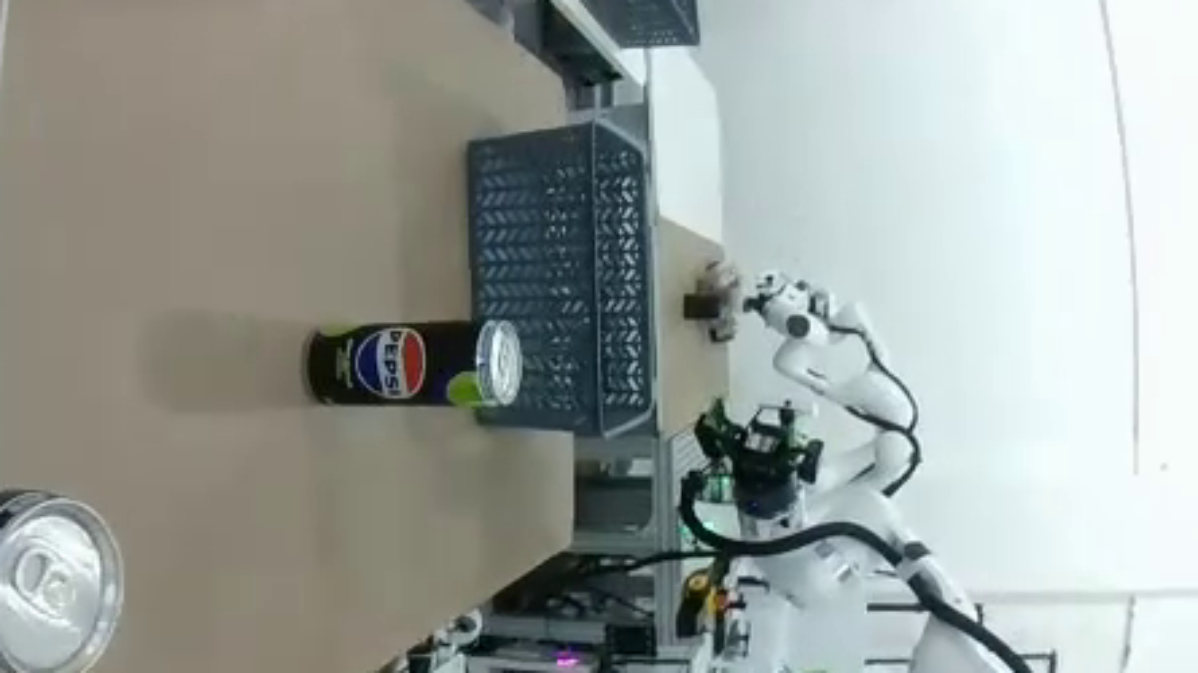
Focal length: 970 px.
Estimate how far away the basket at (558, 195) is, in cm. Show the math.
Real span ≈ 27.7 cm
Edges: (557, 131), (567, 430)
Span in pixels = sqrt((567 - 557)^2 + (430 - 131)^2) = 299 px
Depth = focal length * real span / span in pixels = 970 * 27.7 / 299 = 89.9 cm
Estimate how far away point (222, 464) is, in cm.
57.5
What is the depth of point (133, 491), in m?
0.500
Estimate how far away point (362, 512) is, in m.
0.737
